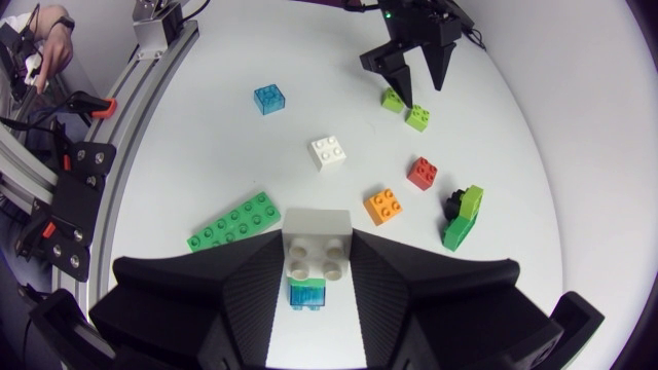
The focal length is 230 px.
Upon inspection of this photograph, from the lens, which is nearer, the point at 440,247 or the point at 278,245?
the point at 278,245

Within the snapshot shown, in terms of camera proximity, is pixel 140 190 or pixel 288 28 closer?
pixel 140 190

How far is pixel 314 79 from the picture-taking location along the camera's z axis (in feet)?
1.116

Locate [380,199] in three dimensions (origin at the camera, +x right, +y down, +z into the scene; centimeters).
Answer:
(6.7, 3.0, 25.2)

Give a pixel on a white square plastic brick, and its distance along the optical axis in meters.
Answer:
(317, 257), 0.103 meters

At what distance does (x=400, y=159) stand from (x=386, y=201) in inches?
3.26

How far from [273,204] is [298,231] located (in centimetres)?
15.4

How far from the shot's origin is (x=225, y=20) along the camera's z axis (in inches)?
14.96

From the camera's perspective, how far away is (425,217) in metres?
0.278

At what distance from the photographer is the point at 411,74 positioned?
408mm

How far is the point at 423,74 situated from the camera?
1.379ft

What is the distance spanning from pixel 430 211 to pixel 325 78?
250 mm

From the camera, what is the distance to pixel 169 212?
0.216 meters

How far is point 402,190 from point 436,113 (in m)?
0.185

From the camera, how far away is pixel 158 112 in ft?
0.862

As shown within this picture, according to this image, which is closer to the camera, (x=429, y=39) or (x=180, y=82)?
(x=429, y=39)

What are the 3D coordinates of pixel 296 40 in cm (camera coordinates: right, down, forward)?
(-4.3, -24.4, 37.9)

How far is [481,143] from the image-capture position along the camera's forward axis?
1.226 feet
